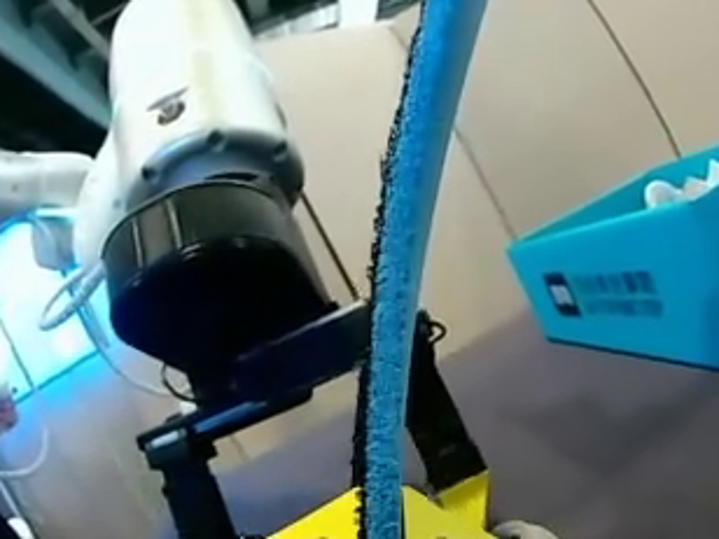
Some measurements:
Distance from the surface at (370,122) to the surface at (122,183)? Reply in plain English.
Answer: About 1.64 meters apart.
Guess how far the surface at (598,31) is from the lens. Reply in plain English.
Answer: 1.69 meters from the camera.
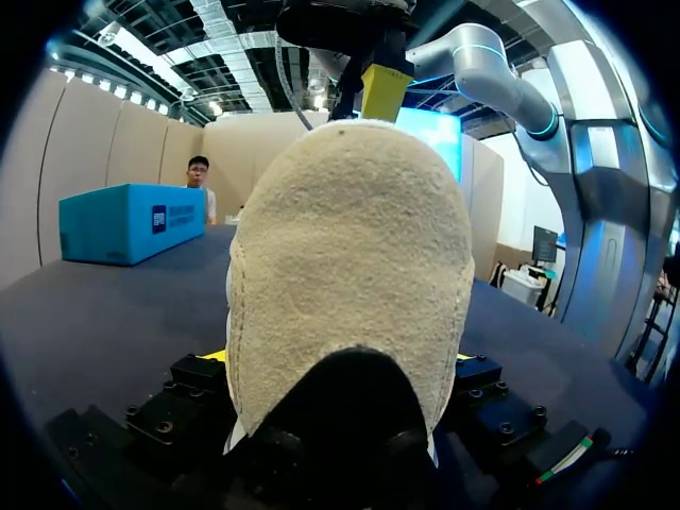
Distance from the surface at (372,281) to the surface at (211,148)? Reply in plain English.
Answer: About 2.91 meters apart.
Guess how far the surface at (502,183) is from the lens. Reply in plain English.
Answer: 2.32 meters from the camera.
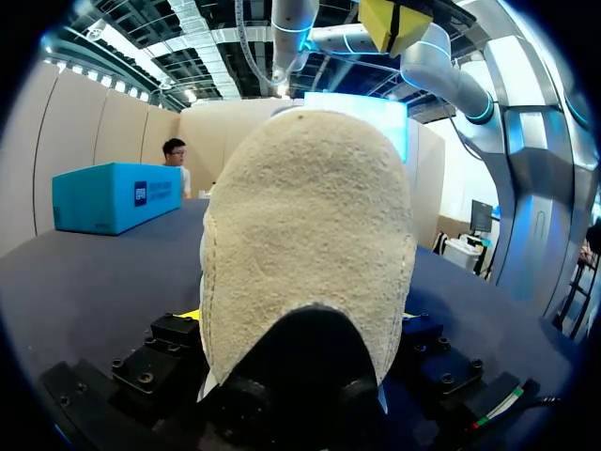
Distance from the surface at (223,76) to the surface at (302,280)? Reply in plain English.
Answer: About 5.06 meters apart.
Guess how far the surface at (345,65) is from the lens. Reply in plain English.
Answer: 2.91 meters from the camera.
